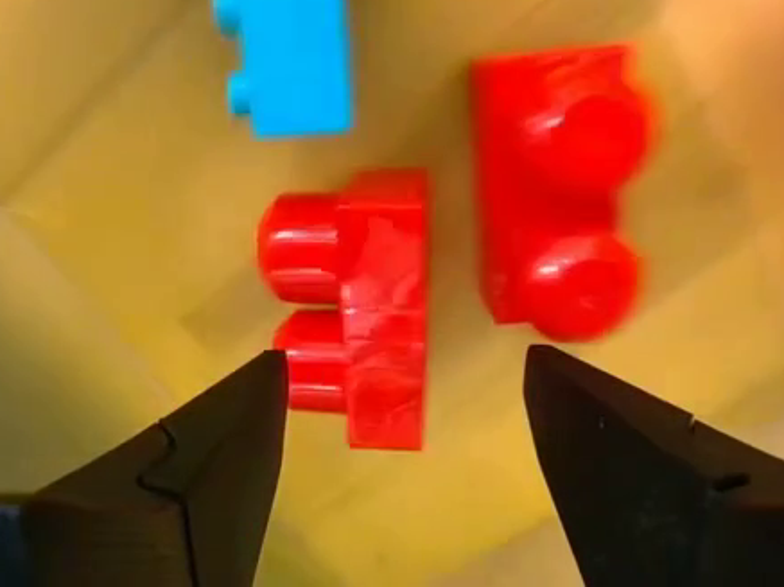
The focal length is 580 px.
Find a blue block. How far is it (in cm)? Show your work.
Location: (291, 43)
Edge pixels: (235, 48), (348, 38)
Size in the image = √((348 − 235)² + (48 − 38)²) = 113 px
True size ≈ 2.1 cm
Distance from the camera = focal length × true size / size in the image = 580 × 2.1 / 113 = 10.8 cm
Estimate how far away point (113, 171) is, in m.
0.151
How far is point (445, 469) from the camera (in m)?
0.188
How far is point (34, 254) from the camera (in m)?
0.160
